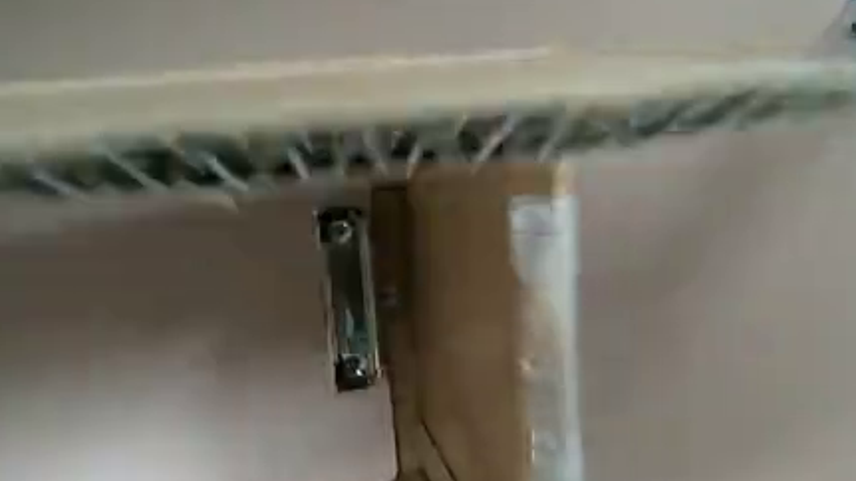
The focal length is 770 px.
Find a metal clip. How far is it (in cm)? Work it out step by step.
Position in the image: (340, 225)
Edge pixels: (340, 208), (360, 388)
Apparent size = sqrt((360 - 340)^2 + (388 - 208)^2) = 181 px
True size: about 10.0 cm
Depth = focal length * true size / apparent size = 770 * 10.0 / 181 = 42.5 cm
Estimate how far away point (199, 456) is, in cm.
41.6
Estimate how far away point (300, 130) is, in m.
0.145
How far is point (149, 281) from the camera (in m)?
0.382
